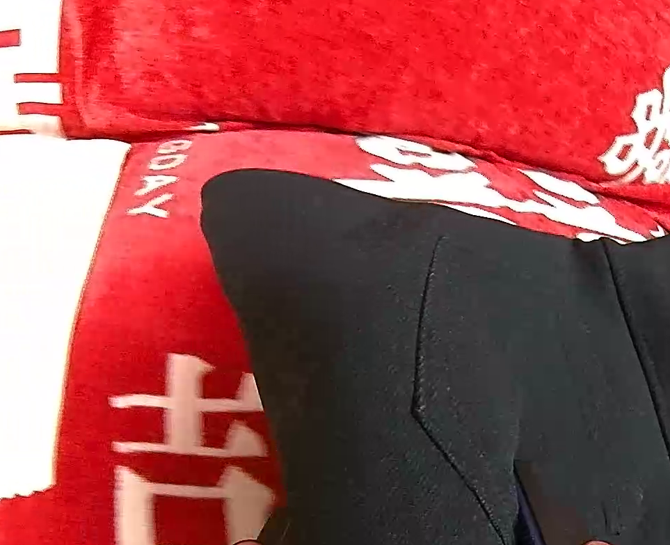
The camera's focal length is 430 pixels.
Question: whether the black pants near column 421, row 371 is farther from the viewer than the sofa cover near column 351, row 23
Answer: No.

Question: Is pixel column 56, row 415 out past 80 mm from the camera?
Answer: Yes.

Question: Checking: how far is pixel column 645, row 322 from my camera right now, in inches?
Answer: 5.3

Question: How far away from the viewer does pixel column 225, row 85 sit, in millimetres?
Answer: 382

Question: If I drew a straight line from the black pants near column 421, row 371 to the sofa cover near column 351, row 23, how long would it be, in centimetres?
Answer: 35.7

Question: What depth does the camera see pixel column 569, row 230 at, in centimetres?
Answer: 39.9

